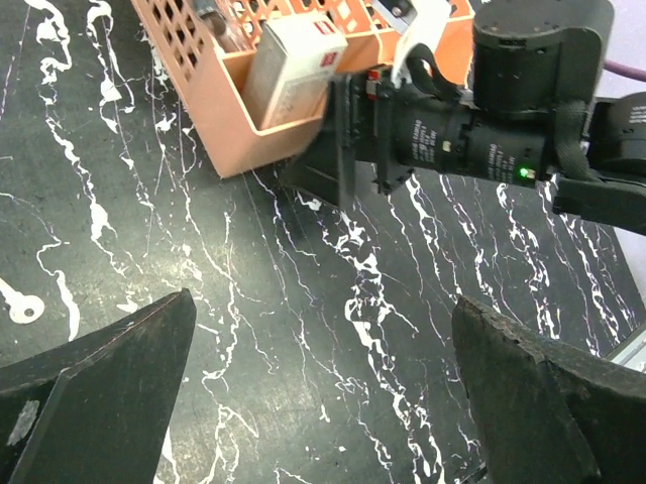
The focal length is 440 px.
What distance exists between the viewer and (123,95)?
0.36 m

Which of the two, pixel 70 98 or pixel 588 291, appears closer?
pixel 70 98

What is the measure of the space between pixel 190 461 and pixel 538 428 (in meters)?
0.30

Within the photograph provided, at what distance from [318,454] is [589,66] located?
0.34m

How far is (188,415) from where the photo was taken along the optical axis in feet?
1.07

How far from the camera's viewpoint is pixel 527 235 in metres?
0.58

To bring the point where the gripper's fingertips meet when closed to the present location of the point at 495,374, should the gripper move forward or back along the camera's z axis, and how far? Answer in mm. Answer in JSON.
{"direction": "back", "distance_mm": 40}

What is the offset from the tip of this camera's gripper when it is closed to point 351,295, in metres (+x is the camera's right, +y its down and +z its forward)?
(0.029, 0.033, 0.275)

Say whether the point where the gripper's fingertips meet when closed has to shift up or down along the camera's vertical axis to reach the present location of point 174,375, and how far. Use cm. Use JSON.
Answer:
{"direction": "down", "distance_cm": 2.1}

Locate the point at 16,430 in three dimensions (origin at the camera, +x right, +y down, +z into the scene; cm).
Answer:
(-4.6, 2.8, 6.5)

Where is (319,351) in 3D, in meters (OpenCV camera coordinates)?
(-0.003, 0.099, 0.393)

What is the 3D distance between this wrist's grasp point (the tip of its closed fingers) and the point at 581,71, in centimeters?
19.8

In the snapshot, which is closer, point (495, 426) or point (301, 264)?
point (495, 426)

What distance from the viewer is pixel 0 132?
0.31m

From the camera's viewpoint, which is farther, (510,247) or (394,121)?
(510,247)

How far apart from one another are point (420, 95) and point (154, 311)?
26.4 centimetres

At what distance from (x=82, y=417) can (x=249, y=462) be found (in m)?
0.29

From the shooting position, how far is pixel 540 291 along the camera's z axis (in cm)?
57.0

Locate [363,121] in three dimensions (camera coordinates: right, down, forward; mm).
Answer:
(30, -87, 318)

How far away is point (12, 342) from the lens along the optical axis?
0.936ft

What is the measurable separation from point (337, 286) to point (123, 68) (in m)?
0.27

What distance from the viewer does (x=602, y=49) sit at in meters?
0.22

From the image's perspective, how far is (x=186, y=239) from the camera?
358mm

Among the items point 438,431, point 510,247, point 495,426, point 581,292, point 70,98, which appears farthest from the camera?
point 581,292

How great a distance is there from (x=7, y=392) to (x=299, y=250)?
34.4 cm

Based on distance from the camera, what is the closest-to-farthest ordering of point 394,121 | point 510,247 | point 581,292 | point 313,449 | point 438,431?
1. point 394,121
2. point 313,449
3. point 438,431
4. point 510,247
5. point 581,292

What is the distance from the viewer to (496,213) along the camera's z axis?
563 mm
